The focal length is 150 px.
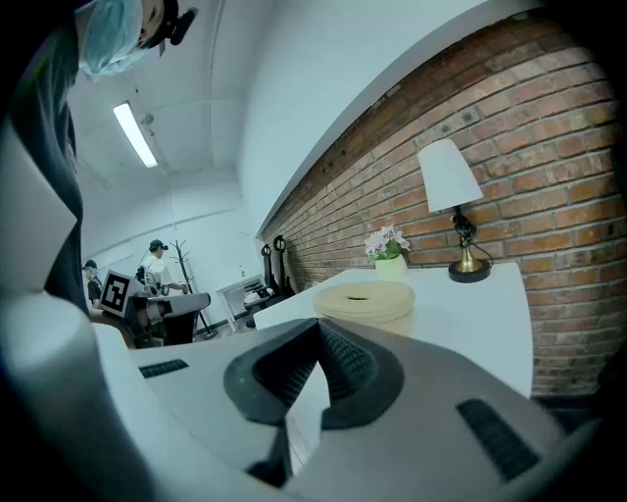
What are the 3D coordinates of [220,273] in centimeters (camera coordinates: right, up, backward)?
(-181.9, -48.3, -251.5)

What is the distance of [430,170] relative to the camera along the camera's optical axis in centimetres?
31.4

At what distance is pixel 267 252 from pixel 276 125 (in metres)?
1.72

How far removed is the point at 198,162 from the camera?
2476 millimetres

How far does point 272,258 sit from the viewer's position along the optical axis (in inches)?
84.82

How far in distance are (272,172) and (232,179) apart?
2.45 meters

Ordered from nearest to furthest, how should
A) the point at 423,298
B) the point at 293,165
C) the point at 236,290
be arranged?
1. the point at 423,298
2. the point at 293,165
3. the point at 236,290

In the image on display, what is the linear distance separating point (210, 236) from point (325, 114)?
9.708ft

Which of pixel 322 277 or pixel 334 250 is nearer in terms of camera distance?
pixel 334 250

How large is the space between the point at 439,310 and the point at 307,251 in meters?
1.15

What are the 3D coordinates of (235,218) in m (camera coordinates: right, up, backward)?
(-1.669, 0.610, -2.805)

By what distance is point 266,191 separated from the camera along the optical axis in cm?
142.9

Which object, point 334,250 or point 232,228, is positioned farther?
point 232,228

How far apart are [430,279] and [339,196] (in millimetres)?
621

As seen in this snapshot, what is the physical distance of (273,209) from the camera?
1.51 m

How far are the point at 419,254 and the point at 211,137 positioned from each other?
343.5 centimetres

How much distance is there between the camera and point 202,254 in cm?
243.7

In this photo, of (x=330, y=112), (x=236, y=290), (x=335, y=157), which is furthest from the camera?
(x=236, y=290)

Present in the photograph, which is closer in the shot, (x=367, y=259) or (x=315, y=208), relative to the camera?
(x=367, y=259)

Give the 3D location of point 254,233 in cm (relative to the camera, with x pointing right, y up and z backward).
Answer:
(-117.3, 26.2, -266.1)

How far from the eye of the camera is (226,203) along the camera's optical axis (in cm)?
277.6

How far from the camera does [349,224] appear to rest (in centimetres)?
81.6

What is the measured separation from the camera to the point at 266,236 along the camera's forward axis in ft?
8.31
